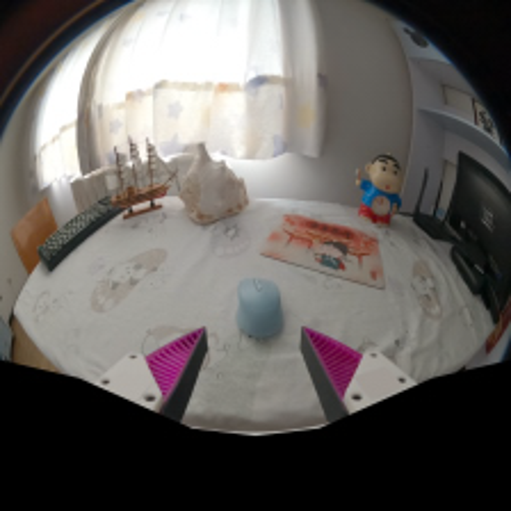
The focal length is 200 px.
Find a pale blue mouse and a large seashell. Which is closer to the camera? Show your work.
Pale blue mouse: pixel (258, 306), depth ≈ 24.6 cm
Large seashell: pixel (211, 183), depth ≈ 43.9 cm
Depths: 24.6 < 43.9
Answer: pale blue mouse
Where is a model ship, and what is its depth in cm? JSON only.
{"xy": [142, 174], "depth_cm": 46.1}
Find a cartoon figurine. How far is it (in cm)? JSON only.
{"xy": [384, 190], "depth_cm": 45.5}
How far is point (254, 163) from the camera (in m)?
0.756
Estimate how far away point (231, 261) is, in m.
0.371
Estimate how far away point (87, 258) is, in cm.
33.9
